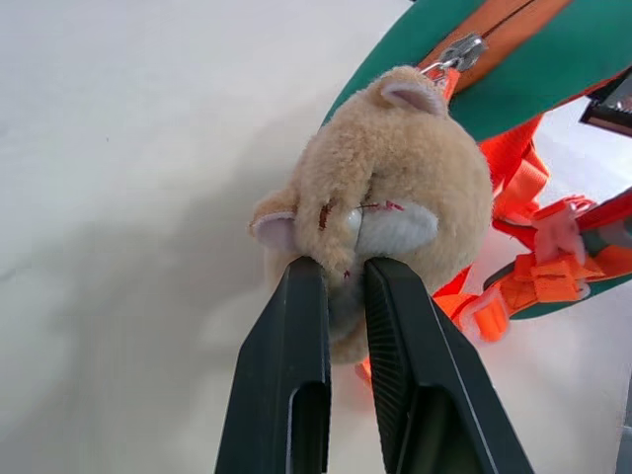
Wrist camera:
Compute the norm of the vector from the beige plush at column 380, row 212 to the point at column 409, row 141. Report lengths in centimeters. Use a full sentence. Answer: In the real scene, the beige plush at column 380, row 212 and the point at column 409, row 141 are separated by 1.8 cm, point to point.
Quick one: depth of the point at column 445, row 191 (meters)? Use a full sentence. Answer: From where the picture was taken, the point at column 445, row 191 is about 0.092 m away.
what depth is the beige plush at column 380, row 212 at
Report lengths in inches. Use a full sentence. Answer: From where the picture was taken, the beige plush at column 380, row 212 is about 3.5 in away.
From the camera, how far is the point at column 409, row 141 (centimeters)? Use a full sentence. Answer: From the viewpoint of this photo, the point at column 409, row 141 is 8.9 cm away.
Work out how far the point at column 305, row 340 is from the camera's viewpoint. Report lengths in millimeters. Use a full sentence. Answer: From where the picture was taken, the point at column 305, row 340 is about 65 mm away.
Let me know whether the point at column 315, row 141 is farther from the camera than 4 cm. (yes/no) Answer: Yes
